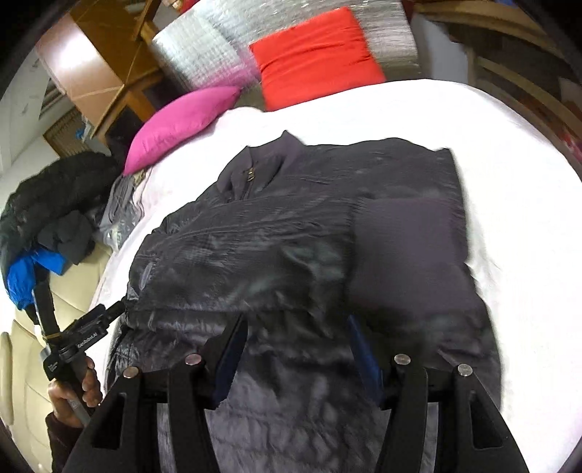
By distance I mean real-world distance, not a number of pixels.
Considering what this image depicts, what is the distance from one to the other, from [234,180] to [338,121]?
22.5 cm

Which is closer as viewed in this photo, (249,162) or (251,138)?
(249,162)

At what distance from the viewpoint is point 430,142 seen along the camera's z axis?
0.239 metres

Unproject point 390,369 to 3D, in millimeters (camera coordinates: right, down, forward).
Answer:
(34, 41, 68)

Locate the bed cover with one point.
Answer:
[527,254]

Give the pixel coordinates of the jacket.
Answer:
[291, 237]

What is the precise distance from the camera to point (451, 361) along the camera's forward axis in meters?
0.096

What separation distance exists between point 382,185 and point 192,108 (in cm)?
58.7

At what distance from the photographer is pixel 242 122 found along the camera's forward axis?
52.0 cm

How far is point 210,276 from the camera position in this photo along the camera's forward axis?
0.195 m

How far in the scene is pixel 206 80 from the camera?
68.5cm

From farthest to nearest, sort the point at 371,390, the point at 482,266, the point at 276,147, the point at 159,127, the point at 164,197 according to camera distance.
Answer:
the point at 164,197
the point at 159,127
the point at 276,147
the point at 482,266
the point at 371,390

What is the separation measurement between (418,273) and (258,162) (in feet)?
0.991

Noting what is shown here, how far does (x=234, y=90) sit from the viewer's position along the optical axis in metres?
0.620

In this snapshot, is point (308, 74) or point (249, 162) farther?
point (308, 74)

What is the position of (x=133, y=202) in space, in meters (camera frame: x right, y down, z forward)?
(-0.576, -0.194, 0.625)

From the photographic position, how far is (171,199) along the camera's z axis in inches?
20.64

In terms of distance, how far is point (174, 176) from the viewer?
1.867 ft

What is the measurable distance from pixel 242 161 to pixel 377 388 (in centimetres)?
39.3
